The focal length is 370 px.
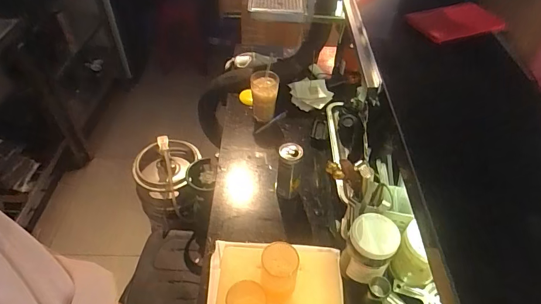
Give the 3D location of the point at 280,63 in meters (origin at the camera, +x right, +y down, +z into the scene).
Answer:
(0.033, -0.303, 1.253)

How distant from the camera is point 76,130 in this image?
5.799ft

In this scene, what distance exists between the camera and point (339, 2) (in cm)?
105.0

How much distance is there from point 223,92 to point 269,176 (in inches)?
14.90

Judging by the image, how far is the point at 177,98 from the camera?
85.81 inches

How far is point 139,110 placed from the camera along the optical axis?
2.214 metres

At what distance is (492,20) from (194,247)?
0.998m

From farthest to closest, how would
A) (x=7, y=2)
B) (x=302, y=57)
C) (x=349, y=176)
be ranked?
(x=7, y=2)
(x=302, y=57)
(x=349, y=176)

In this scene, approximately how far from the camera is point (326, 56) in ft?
4.083

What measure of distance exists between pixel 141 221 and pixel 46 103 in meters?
0.723

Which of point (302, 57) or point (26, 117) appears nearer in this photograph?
point (302, 57)

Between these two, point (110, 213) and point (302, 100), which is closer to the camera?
point (302, 100)

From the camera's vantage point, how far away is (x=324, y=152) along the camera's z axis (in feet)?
3.276

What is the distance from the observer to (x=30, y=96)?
1690mm

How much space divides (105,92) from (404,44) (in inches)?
69.50

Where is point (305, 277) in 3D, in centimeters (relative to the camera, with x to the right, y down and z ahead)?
(7.2, 26.2, 76.3)

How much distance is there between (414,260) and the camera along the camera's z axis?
0.675 m

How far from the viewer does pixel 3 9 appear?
1.601 meters

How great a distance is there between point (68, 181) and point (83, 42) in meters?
0.716

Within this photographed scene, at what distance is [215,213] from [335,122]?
1.501 feet

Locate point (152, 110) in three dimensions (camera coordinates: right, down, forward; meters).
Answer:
(-0.709, -0.248, 2.206)

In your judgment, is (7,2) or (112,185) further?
(112,185)

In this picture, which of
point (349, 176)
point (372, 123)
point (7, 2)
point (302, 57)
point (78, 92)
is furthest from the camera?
point (78, 92)
